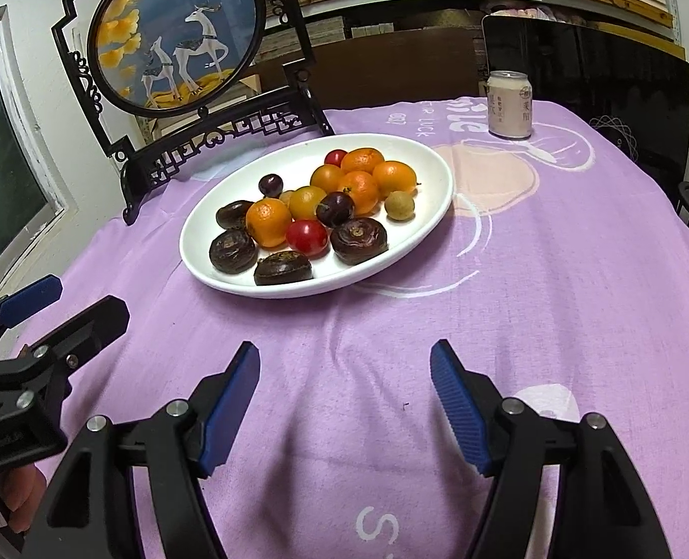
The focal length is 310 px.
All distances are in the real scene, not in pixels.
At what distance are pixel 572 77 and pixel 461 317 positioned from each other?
2632 millimetres

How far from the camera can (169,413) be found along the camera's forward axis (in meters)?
0.070

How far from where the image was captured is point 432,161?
271mm

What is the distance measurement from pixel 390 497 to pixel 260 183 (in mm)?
307

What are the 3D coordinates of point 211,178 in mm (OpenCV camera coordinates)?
(-225, -168, 467)

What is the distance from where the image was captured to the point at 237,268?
23.9 cm

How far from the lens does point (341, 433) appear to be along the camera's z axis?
0.482 feet

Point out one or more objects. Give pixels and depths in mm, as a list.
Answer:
- white plate (432, 165): 269 mm
- drink can (510, 104): 306 mm
- small tan longan (398, 204): 241 mm

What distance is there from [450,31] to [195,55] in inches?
34.02

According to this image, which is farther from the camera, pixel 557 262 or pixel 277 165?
pixel 277 165

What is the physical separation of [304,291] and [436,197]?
14.0 cm

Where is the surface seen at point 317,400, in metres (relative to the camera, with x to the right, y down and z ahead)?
(-0.015, 0.068, 0.164)

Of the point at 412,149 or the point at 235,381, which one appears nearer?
the point at 235,381

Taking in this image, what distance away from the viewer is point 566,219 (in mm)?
208

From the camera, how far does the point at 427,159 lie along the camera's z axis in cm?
27.7

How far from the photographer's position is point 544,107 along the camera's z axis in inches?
15.58

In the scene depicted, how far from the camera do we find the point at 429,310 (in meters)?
0.190

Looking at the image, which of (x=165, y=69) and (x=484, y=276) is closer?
(x=484, y=276)
